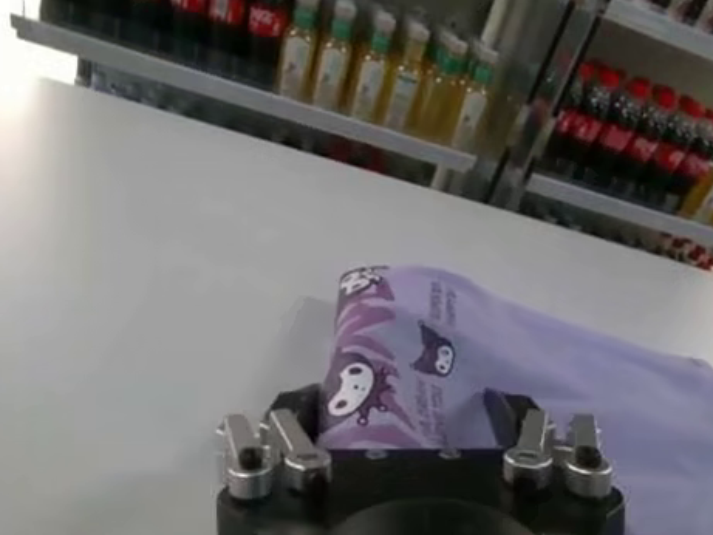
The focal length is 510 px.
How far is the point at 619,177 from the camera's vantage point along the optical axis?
3.709 feet

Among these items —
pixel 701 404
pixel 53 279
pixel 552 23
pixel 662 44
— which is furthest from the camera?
pixel 662 44

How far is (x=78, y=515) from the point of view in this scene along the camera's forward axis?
0.17 meters

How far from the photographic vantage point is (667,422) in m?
0.29

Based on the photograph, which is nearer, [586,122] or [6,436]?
[6,436]

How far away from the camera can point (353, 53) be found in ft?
3.31

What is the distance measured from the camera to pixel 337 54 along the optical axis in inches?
38.59

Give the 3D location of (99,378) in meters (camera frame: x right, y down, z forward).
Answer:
(-0.107, 0.046, 0.215)

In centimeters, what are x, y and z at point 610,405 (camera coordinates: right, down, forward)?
(14.9, 8.1, 29.3)

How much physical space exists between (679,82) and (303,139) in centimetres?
103.3

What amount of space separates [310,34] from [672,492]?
3.071 ft

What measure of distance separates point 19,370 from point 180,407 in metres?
0.07

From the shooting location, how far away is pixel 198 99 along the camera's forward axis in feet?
3.95

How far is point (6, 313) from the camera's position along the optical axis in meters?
0.23

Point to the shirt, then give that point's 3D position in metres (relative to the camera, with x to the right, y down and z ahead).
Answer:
[682,421], at (0.198, 0.093, 0.300)

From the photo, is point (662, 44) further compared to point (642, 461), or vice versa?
point (662, 44)

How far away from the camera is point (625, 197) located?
1142 millimetres

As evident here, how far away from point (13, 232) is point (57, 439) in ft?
0.48
